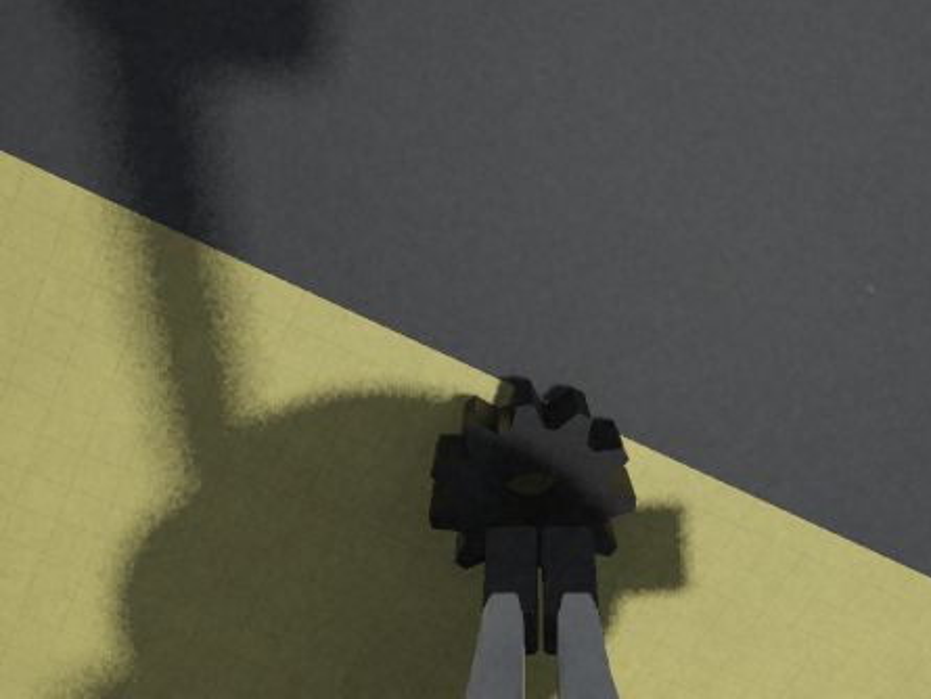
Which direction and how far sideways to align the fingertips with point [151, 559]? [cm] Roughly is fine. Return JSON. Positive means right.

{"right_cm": -8}

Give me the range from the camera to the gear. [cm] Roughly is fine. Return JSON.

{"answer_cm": 13}

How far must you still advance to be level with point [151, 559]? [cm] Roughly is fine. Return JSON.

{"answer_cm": 1}

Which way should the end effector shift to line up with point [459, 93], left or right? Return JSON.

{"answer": "left"}

